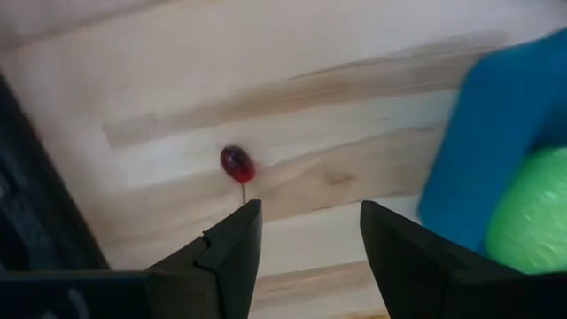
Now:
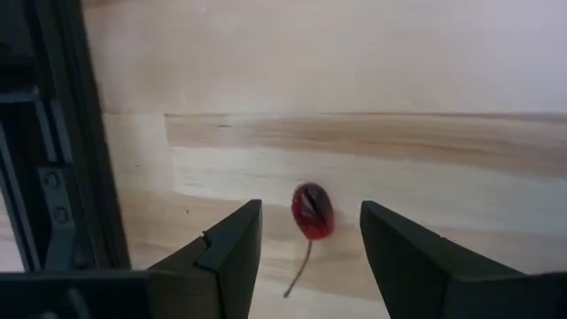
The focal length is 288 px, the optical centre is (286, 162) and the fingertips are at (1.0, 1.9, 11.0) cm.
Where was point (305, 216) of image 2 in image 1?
[232, 169]
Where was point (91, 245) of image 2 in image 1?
[69, 251]
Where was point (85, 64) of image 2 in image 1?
[11, 102]
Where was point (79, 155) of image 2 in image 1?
[32, 179]
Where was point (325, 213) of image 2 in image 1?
[246, 163]
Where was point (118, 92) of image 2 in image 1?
[51, 119]
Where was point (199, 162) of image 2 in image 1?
[143, 157]
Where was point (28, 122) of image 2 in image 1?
out of view
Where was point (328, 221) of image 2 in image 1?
[250, 169]
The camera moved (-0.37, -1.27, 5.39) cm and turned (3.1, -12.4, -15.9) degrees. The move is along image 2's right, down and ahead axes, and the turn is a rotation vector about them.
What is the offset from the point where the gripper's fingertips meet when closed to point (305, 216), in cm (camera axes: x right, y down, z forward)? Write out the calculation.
In image 1: (232, 169)
Lens distortion: small
Without the rotation = (232, 169) rotated by (-3.1, 12.4, 15.9) degrees = (292, 178)
Parallax in y = 178 - 216 = -38 px
Pixels from centre = 178 - 162 = 16 px
Depth = (focal length * move down - pixels from centre * move ahead) / parallax = (288 * (-1.27) - 16 * 5.39) / (-38) = (-365.76 - 86.24) / (-38) = -452 / (-38) = 11.9 cm
Right of the camera = (x - centre x) * depth / focal length = (305 - 286) * 11.9 / 288 = 0.8 cm
Down from the camera = (y - centre y) * depth / focal length = (216 - 162) * 11.9 / 288 = 2.2 cm
From the fingertips = (right, down, depth) - fingertips = (0.8, 2.2, 11.9) - (1.0, 1.9, 11.0) = (-0.2, 0.3, 0.9) cm
Would closing now pinch that exact spot? maybe
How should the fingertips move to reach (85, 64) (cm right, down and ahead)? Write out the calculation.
In image 1: (11, 102)
Lens distortion: small
Without the rotation = (11, 102) rotated by (-3.1, 12.4, 15.9) degrees = (132, 72)
Parallax in x = 132 - 85 = 47 px
Pixels from centre = 132 - 286 = -154 px
Depth = (focal length * move right - pixels from centre * move ahead) / parallax = (288 * (-0.37) - (-154) * 5.39) / 47 = (-106.56 - (-830.06)) / 47 = 723.5 / 47 = 15.4 cm
Right of the camera ~ -10.9 cm
Down from the camera ~ -5.3 cm
From the fingertips = (right, down, depth) - fingertips = (-10.9, -5.3, 15.4) - (1.0, 1.9, 11.0) = (-11.9, -7.2, 4.4) cm
Would closing now pinch that exact spot? no
